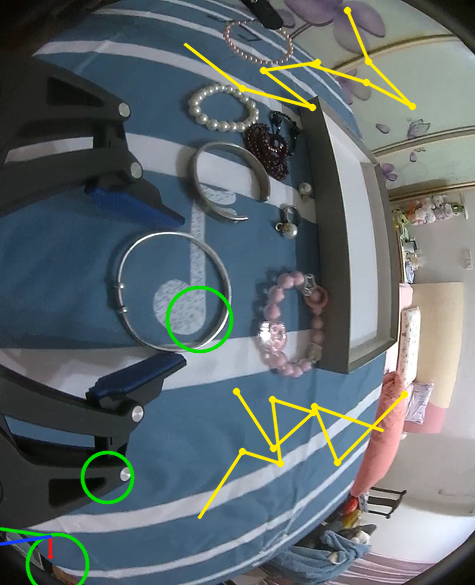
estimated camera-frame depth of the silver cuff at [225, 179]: 14.6 centimetres
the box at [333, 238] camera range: 19.0 centimetres
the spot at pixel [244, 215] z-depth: 15.5 centimetres
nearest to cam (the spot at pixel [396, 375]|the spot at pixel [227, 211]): The spot at pixel [227, 211]
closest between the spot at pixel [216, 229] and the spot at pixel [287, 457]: The spot at pixel [216, 229]
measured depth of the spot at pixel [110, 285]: 10.3 centimetres
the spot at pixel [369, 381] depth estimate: 29.8 centimetres
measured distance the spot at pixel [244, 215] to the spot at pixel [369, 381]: 32.4 centimetres
